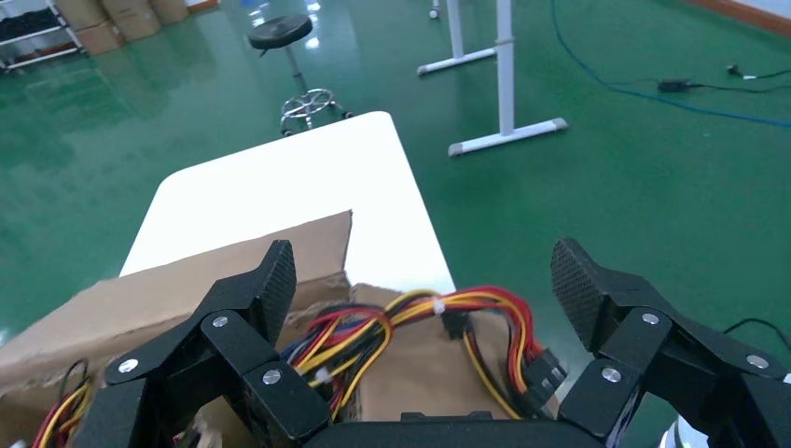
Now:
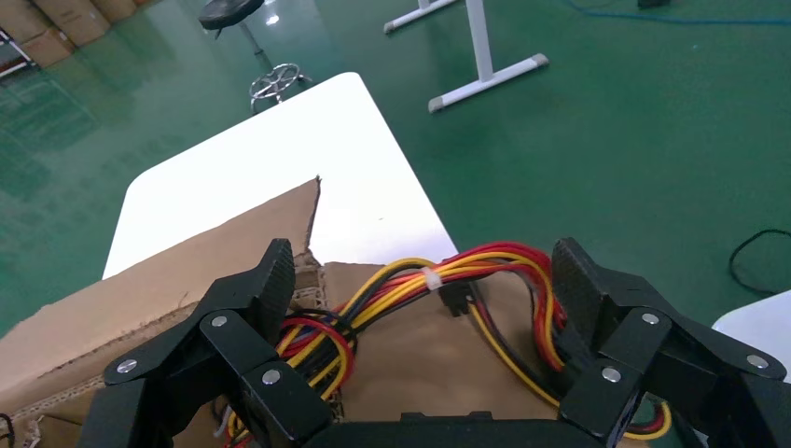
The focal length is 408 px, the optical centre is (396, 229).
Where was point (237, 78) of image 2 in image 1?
[270, 94]
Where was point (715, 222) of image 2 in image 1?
[707, 305]
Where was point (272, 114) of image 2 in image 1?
[302, 139]
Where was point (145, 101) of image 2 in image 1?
[179, 101]
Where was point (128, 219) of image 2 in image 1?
[154, 214]
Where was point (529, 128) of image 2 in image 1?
[540, 186]
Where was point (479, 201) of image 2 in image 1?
[483, 248]
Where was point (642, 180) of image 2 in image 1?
[642, 253]
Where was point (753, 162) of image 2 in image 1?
[749, 253]
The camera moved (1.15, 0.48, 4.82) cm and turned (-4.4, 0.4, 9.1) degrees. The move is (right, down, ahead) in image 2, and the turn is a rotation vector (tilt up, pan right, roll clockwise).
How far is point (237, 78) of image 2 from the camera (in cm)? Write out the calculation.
Match in image 1: (270, 94)
Lens distortion: small
Corrected for the turn = (270, 94) rotated by (4.4, -0.4, -9.1) degrees = (241, 81)
Disparity in x = 241 - 237 = 4 px, too small to triangulate
Depth by eye ≈ 286.8 cm
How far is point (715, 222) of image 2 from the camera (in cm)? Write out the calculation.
Match in image 1: (707, 305)
Lens distortion: small
Corrected for the turn = (707, 305) rotated by (4.4, -0.4, -9.1) degrees = (706, 224)
Disparity in x = 706 - 715 = -9 px, too small to triangulate
Depth by eye ≈ 111.2 cm
